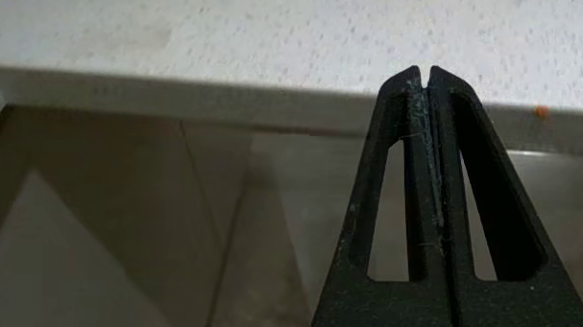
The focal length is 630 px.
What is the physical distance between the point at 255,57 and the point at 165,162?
0.444 m

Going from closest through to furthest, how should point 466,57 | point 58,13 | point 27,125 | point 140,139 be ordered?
point 466,57, point 58,13, point 27,125, point 140,139

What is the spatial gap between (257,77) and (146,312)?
51.2 centimetres

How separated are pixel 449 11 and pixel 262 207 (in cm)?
97.9

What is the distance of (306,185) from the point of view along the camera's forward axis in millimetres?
1374

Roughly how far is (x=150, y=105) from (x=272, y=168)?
1.006 meters

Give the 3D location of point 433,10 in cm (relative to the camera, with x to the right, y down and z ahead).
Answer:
(9.5, -10.3, 40.8)

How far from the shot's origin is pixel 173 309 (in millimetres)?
912

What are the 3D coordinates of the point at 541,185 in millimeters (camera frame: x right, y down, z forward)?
(554, 51, 1338)

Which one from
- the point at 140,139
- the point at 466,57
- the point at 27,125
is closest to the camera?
the point at 466,57

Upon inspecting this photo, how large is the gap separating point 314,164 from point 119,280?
74.5 centimetres

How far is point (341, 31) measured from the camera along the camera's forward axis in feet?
1.314

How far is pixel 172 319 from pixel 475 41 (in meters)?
0.659

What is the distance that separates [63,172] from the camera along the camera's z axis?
1.840 feet

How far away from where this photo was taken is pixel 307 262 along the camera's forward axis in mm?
1265

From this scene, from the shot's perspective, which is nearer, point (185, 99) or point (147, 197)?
point (185, 99)

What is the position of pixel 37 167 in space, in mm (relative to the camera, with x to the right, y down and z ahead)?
(-197, 2, 522)

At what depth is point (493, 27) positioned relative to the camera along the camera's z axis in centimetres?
39.6

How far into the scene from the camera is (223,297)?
123.7 cm

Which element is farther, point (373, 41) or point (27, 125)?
point (27, 125)

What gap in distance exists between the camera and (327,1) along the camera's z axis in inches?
16.48

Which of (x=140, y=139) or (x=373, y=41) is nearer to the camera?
(x=373, y=41)

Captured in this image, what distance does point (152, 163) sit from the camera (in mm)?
764
